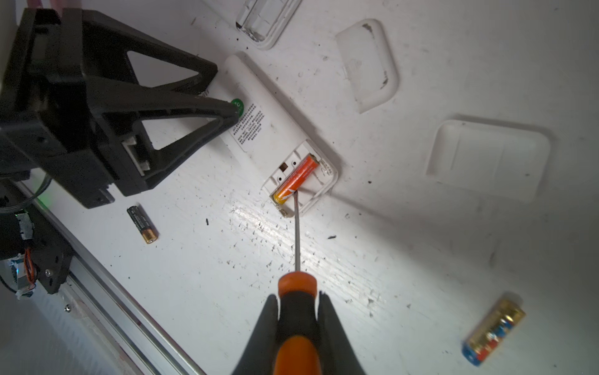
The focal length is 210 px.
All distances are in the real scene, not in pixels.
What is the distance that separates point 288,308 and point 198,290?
6.78 inches

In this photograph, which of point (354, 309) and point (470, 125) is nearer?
point (470, 125)

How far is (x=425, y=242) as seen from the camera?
14.0cm

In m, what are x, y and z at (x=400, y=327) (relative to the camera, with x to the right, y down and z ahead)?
(0.071, 0.094, 0.147)

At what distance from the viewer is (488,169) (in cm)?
12.2

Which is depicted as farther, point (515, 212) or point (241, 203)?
point (241, 203)

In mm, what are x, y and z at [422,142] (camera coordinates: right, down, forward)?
(81, -25, 137)

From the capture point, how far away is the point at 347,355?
0.175 feet

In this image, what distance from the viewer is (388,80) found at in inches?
5.26

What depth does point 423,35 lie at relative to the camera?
0.439 feet

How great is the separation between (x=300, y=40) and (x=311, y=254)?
0.155m

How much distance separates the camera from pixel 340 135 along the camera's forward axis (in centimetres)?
15.4

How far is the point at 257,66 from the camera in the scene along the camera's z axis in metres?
0.174

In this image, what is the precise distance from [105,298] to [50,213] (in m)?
0.146

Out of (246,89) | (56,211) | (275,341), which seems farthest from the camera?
(56,211)

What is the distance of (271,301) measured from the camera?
7.9cm

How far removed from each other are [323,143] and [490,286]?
13.5 cm
